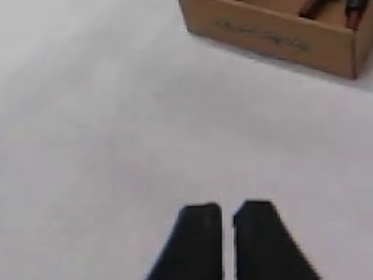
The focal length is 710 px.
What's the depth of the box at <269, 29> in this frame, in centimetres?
52 centimeters

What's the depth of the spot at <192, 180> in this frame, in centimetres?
50 centimeters

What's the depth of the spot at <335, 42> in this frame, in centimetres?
49 centimeters

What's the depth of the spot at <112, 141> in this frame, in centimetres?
54 centimeters

